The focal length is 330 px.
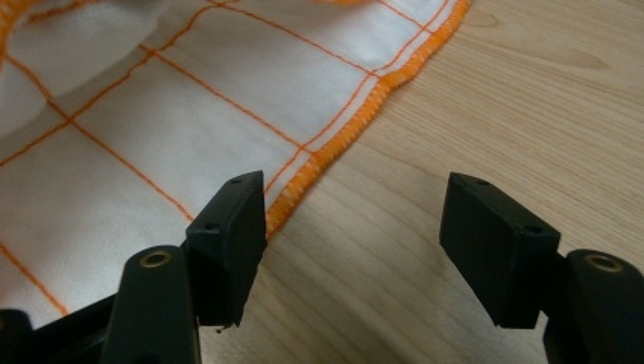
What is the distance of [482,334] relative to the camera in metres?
0.099

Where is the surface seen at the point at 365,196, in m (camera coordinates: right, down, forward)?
(0.016, 0.005, 0.121)

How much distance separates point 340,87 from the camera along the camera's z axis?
145 mm

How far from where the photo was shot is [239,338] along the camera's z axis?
0.100m

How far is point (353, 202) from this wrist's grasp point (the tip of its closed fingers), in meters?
0.008

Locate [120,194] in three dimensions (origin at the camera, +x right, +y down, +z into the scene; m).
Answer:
(-0.075, 0.005, 0.122)

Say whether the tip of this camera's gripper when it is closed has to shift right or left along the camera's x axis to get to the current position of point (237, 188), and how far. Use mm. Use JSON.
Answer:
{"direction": "left", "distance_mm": 30}

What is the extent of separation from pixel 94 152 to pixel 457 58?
162mm

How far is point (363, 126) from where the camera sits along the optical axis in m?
0.135

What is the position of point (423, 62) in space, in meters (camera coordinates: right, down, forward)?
(0.047, -0.055, 0.151)

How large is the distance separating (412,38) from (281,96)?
7.1 centimetres

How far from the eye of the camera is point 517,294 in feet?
0.212

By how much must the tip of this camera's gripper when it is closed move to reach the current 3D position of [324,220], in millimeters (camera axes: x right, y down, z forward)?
(-8, 7, 5)

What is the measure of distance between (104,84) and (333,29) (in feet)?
0.360

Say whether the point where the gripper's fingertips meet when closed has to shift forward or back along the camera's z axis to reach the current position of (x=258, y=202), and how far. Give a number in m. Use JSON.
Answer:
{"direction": "back", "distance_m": 0.022}

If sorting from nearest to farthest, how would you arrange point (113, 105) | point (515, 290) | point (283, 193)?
1. point (515, 290)
2. point (283, 193)
3. point (113, 105)

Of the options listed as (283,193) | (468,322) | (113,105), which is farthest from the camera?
(113,105)

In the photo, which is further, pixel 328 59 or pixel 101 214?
pixel 328 59

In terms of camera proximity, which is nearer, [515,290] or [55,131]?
[515,290]

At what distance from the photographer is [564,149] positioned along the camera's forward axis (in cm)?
12.9

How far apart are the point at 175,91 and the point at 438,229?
0.123 meters

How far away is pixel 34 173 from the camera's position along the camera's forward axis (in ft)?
0.416

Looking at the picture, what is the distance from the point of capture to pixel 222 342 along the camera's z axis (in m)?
0.099

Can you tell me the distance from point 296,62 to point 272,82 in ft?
0.052

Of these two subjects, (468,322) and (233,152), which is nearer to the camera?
(468,322)

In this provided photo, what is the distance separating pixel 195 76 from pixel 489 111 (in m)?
0.130

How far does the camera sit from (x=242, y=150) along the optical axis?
0.131 m
